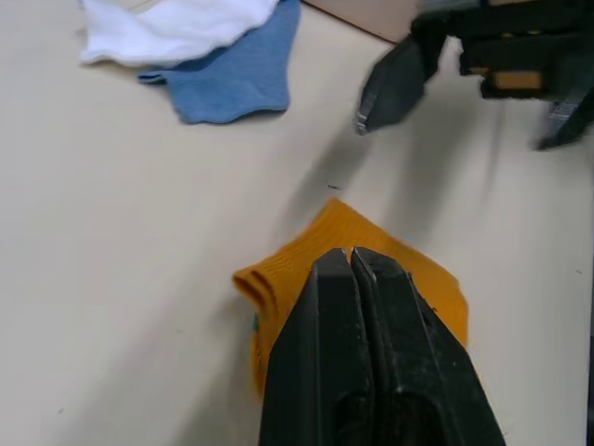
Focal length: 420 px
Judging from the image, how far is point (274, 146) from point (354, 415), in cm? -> 22.2
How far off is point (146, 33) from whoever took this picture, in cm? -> 30.5
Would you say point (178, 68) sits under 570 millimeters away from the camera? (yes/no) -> yes
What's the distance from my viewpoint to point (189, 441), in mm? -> 157
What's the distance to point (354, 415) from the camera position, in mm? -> 57
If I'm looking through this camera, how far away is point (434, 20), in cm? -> 18.1
